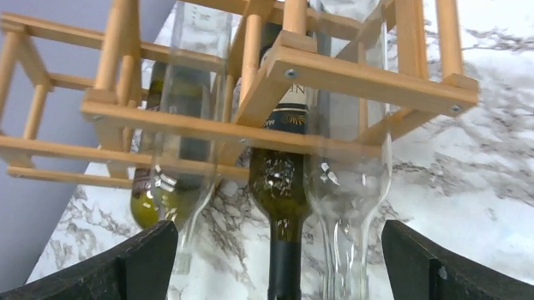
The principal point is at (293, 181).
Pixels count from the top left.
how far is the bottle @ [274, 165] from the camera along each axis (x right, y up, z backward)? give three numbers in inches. (-0.7, 0.5, -13.0)
